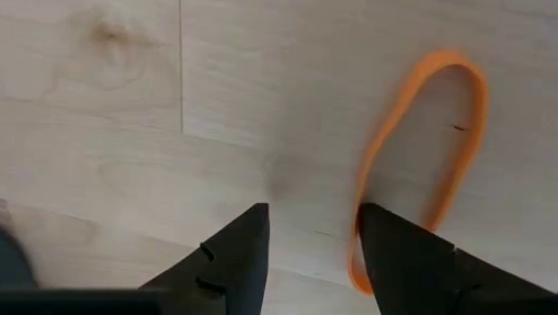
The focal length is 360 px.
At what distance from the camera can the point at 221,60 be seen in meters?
0.083

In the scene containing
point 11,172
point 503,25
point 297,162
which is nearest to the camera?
point 503,25

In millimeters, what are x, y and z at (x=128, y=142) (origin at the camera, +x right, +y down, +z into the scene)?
(-42, -4, 99)

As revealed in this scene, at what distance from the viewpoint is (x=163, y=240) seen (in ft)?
0.381

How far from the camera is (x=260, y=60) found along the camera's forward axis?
3.19 inches

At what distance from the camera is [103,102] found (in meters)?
0.094

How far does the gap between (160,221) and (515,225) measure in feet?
0.328

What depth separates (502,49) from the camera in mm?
71

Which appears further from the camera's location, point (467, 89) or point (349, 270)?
point (349, 270)

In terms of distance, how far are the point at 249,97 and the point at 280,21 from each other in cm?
1.9

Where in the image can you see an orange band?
[421, 142]

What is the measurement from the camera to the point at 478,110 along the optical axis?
8.0cm

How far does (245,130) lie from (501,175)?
0.063 m

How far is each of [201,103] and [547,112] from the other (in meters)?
0.078

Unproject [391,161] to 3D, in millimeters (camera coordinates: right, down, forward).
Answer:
(29, 1, 91)

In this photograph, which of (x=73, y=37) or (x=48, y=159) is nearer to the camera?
(x=73, y=37)

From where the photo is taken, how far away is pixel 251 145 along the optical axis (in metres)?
0.092

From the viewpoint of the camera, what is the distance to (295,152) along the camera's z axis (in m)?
0.091
